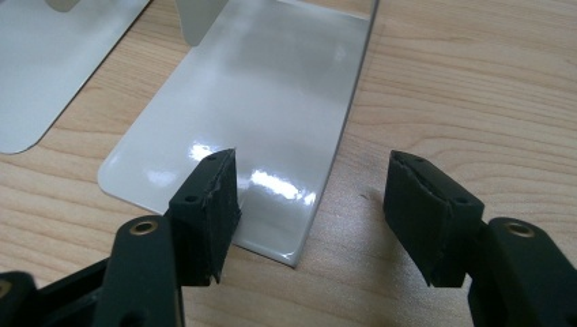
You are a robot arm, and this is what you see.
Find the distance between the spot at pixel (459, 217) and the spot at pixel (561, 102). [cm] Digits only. 11.7
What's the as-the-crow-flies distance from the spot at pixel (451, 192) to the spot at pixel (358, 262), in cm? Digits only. 4.3
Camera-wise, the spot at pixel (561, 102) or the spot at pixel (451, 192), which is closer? spot at pixel (451, 192)
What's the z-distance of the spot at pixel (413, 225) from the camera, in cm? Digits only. 7.9
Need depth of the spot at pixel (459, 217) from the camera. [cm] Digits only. 6.4
